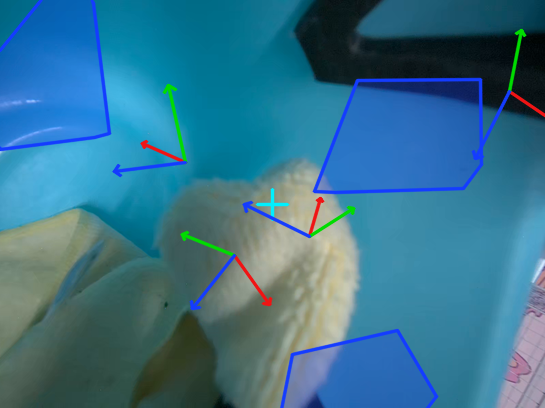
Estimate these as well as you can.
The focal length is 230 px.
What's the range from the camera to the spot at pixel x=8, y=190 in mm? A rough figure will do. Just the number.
128
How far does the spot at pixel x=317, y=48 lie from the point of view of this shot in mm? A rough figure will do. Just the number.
68
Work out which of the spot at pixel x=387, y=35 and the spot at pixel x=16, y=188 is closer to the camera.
spot at pixel x=387, y=35
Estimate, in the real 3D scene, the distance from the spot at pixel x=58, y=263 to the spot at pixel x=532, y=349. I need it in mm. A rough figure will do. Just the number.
696
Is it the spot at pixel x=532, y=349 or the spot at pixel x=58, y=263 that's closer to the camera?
spot at pixel x=58, y=263
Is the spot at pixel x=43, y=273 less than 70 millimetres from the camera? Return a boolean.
false
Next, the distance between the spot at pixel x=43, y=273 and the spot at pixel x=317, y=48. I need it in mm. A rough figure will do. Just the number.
169
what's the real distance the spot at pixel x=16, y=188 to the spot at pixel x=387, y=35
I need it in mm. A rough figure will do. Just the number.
194
